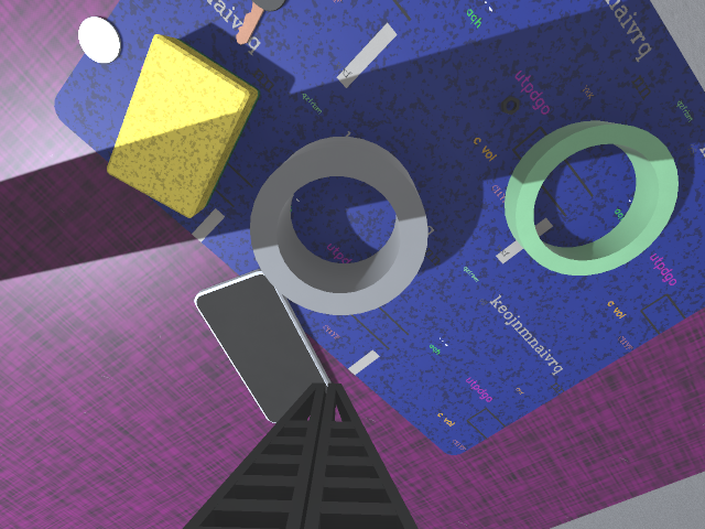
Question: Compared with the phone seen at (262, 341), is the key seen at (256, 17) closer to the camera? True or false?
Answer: true

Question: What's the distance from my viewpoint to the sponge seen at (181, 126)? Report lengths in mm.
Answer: Somewhere near 246 mm.

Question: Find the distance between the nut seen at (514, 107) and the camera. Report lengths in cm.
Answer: The depth is 25.9 cm.

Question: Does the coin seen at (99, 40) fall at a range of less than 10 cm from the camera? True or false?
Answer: false

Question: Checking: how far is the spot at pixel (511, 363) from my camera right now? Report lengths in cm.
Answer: I'd say 34.1 cm.

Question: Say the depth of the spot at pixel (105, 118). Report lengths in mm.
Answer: Somewhere near 275 mm.

